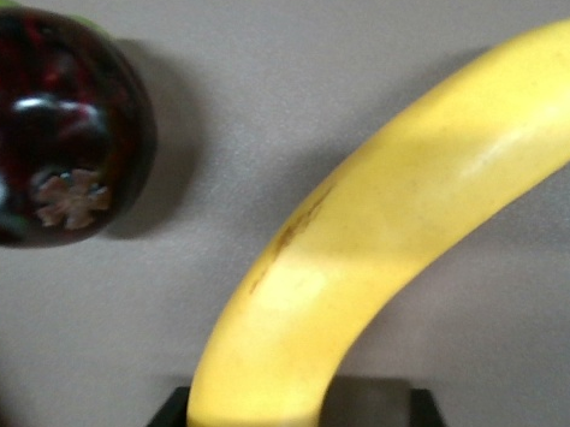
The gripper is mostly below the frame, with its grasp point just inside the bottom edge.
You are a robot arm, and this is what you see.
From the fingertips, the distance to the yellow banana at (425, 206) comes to 95mm.
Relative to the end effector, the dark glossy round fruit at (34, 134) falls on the left.
